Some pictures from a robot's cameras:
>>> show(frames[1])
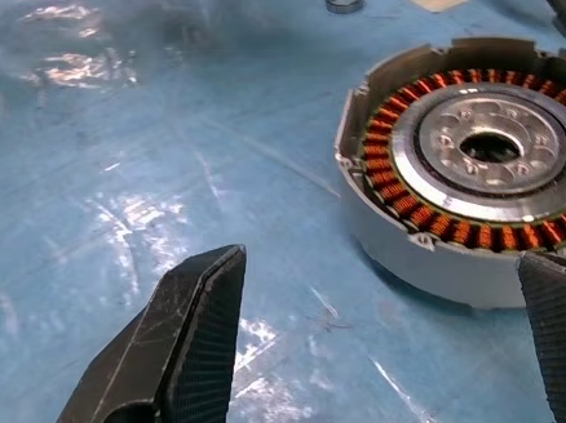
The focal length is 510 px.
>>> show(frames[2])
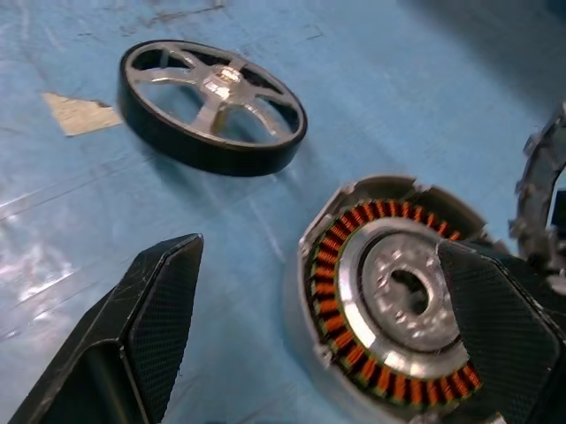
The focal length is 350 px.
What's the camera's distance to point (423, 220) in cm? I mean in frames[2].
I'd estimate 15 cm.
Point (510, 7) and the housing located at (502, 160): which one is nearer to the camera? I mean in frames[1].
It's the housing located at (502, 160).
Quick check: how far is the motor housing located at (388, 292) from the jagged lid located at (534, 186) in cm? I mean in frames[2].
~7 cm
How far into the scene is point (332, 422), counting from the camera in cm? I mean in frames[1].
Close to 14 cm.
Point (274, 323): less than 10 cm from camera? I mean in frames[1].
No
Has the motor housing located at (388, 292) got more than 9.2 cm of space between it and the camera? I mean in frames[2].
Yes
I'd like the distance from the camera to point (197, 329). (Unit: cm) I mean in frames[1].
It's 7 cm away.
